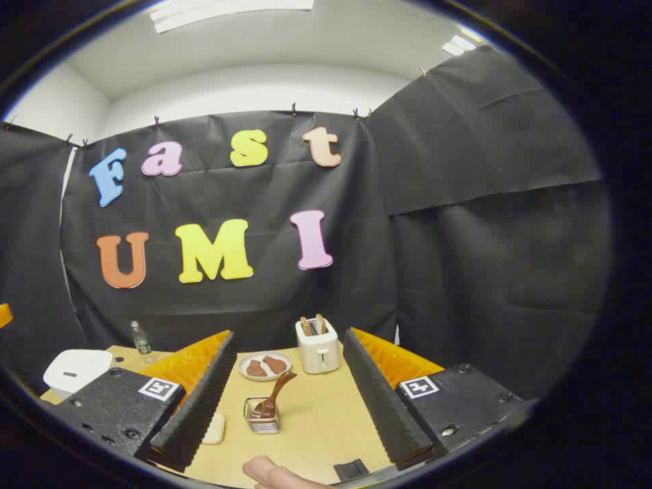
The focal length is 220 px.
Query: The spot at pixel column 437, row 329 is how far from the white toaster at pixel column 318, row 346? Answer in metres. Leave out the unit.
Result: 0.592
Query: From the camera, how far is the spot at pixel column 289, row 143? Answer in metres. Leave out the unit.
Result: 1.029
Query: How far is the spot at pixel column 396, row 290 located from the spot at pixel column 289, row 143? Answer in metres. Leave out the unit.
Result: 1.045
